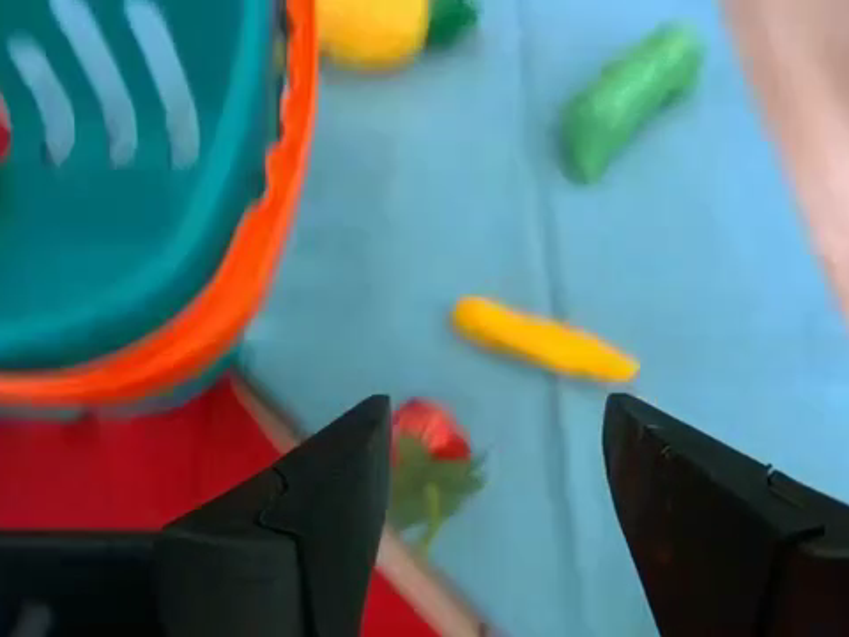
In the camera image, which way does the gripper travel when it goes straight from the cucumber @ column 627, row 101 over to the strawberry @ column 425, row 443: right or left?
left
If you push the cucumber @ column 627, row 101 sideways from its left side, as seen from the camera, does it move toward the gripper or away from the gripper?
away from the gripper
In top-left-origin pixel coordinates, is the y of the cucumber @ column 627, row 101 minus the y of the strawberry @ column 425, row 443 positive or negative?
negative
